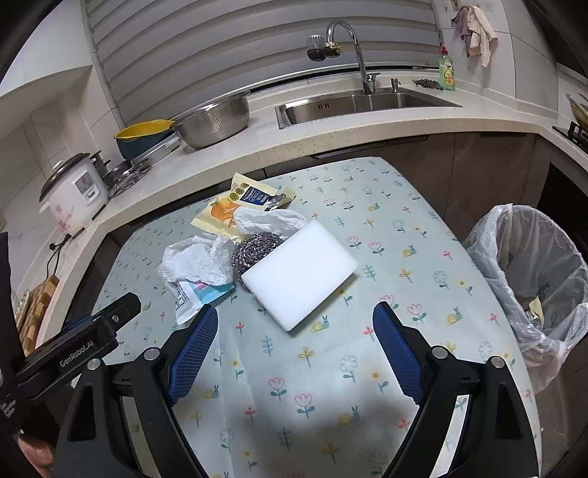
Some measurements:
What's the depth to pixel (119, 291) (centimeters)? 35.4
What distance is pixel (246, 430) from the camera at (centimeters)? 15.5
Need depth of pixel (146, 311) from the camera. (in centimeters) 29.4
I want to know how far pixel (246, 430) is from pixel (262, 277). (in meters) 0.150
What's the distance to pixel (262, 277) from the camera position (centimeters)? 21.1
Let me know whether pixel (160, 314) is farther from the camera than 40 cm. Nope.
